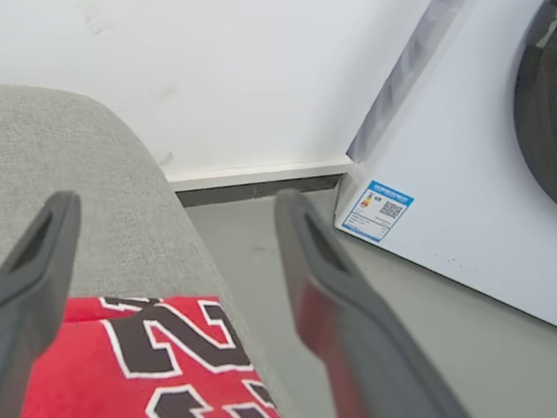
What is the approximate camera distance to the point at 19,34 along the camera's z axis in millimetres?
475

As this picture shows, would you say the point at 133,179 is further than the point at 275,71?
No

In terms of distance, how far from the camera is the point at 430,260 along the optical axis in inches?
35.56

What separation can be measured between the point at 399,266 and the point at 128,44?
0.61 meters

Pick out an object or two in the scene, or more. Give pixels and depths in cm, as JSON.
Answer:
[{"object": "white washer", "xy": [532, 252], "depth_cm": 84.2}, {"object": "small label", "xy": [376, 211], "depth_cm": 87.7}, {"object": "floor", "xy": [483, 382], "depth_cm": 76.4}]

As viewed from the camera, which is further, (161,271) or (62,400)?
(161,271)

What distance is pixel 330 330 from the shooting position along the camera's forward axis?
0.270 feet

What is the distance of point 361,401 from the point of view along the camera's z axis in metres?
0.07

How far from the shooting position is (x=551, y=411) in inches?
30.10

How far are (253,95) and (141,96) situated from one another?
0.18 metres

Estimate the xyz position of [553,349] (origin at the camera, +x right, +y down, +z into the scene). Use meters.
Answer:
(0.432, 0.222, 0.891)

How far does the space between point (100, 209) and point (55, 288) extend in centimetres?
22.2

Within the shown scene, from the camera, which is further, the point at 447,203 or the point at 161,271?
the point at 447,203

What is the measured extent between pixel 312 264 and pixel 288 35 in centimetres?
63.8

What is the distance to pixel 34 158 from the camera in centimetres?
29.5

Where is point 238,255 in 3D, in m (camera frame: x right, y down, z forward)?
(-0.061, 0.070, 0.757)

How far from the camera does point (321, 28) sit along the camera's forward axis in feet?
2.29

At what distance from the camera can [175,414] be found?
183 mm
